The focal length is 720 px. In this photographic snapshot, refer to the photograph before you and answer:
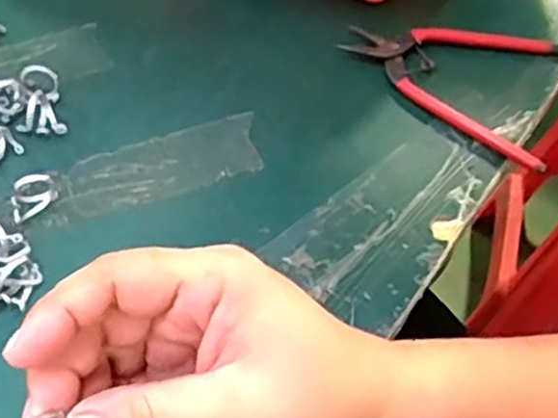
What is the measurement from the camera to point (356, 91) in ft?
1.470

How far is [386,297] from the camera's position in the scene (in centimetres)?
37.0

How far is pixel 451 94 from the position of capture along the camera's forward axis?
45.9 cm

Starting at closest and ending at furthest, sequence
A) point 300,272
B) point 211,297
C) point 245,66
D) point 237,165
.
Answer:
point 211,297
point 300,272
point 237,165
point 245,66

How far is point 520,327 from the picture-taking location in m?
0.854

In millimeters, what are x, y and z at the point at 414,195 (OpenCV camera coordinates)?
(77, -8, 408)

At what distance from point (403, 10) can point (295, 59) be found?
0.098m

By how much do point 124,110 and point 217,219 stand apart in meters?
0.098

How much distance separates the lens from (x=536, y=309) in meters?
0.838

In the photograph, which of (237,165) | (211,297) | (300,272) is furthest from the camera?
(237,165)

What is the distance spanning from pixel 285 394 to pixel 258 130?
23.4 cm

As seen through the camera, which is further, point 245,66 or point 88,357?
point 245,66

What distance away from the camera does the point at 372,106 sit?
0.442m

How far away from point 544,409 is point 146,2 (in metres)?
0.355

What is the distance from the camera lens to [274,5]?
0.488m

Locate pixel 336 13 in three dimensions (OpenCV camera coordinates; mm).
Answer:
(39, -133, 488)

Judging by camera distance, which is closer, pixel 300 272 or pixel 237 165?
pixel 300 272

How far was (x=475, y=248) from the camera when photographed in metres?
1.264

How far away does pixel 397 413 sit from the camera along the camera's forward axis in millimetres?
239

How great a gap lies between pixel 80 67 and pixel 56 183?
90 mm

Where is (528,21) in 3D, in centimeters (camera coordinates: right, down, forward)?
(17.9, -13.4, 51.4)

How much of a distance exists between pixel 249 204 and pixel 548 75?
22.3 centimetres

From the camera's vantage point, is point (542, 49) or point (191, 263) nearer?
point (191, 263)
